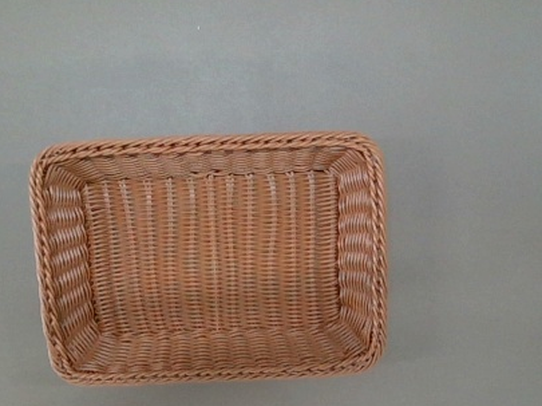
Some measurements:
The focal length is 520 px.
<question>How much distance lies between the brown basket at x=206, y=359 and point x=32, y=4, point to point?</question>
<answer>41 cm</answer>
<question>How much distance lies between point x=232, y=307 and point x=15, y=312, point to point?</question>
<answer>24 cm</answer>
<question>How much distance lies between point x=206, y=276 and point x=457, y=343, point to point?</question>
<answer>30 cm</answer>
